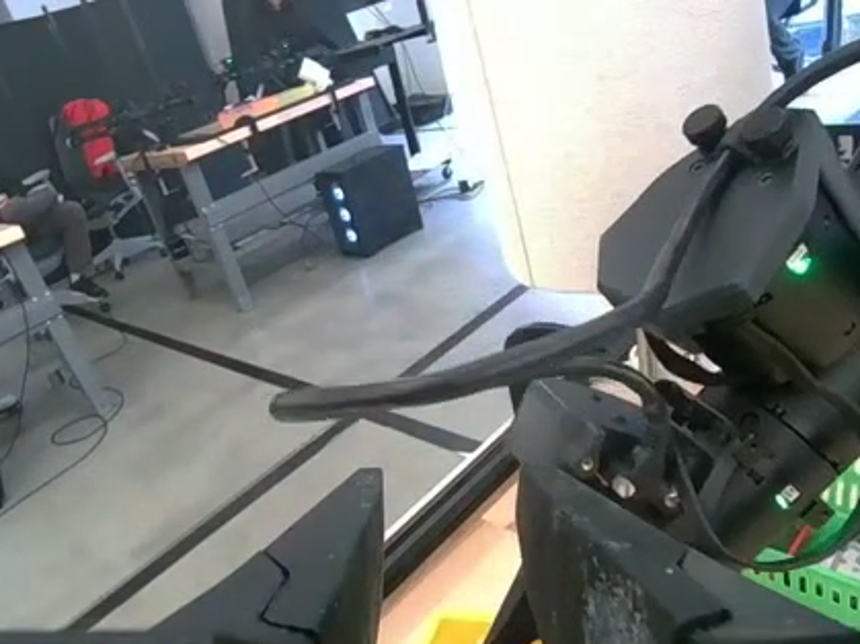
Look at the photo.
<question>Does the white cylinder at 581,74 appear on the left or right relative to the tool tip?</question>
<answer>Right</answer>
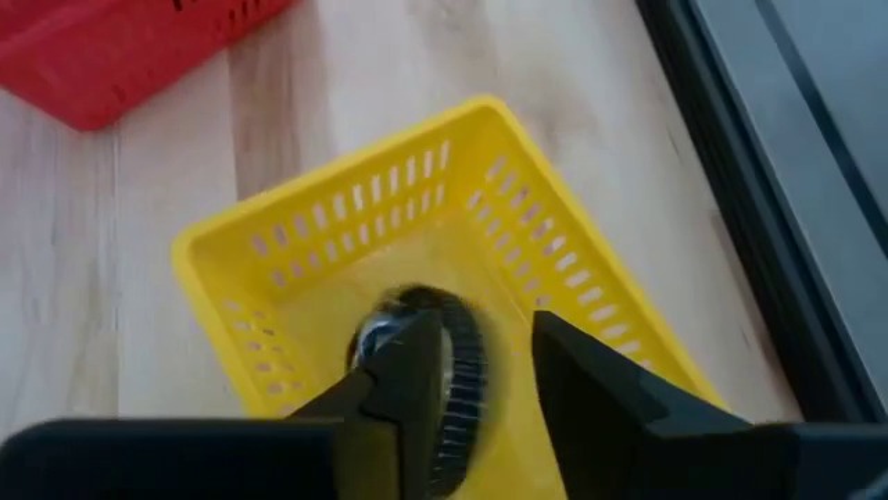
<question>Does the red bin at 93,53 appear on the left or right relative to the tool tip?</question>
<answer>Left</answer>
